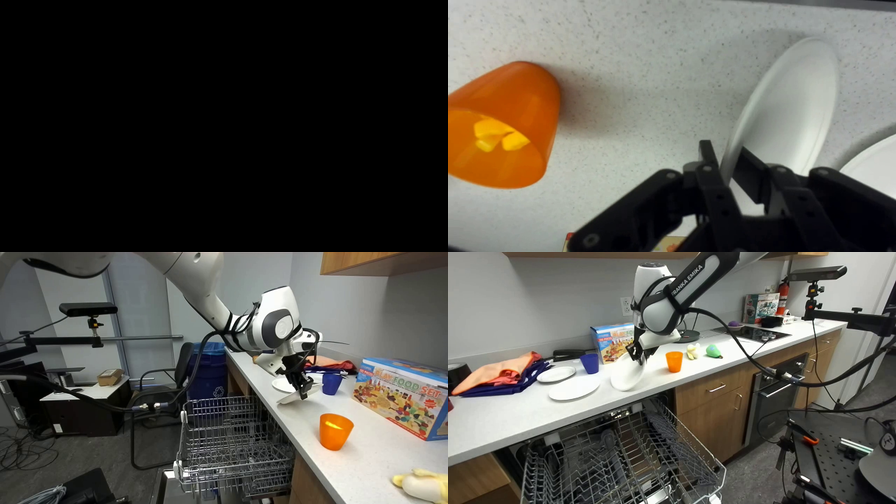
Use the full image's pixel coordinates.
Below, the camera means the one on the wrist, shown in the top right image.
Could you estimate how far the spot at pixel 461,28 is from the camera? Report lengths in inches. Approximately 7.7 in
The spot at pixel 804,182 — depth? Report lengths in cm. Approximately 12.2 cm
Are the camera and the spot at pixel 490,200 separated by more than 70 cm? No
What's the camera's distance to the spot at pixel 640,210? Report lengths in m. Approximately 0.108 m
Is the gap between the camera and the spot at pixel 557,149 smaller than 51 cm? Yes
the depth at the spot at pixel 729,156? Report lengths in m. Approximately 0.152 m
